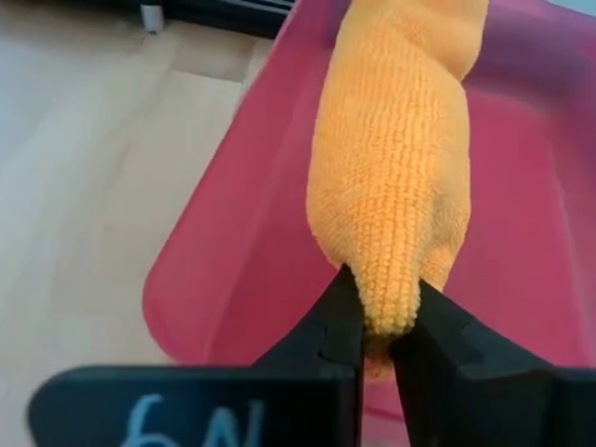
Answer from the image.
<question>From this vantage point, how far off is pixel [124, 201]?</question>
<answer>Around 18.2 cm.</answer>
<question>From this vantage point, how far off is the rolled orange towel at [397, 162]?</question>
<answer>Around 10.2 cm.</answer>
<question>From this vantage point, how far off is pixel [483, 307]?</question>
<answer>Around 17.2 cm.</answer>
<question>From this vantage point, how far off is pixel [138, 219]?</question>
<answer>Around 17.8 cm.</answer>
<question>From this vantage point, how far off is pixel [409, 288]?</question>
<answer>Around 8.5 cm.</answer>
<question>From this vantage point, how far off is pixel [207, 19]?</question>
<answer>Around 26.5 cm.</answer>
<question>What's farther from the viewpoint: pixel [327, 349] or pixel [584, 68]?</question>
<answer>Pixel [584, 68].</answer>
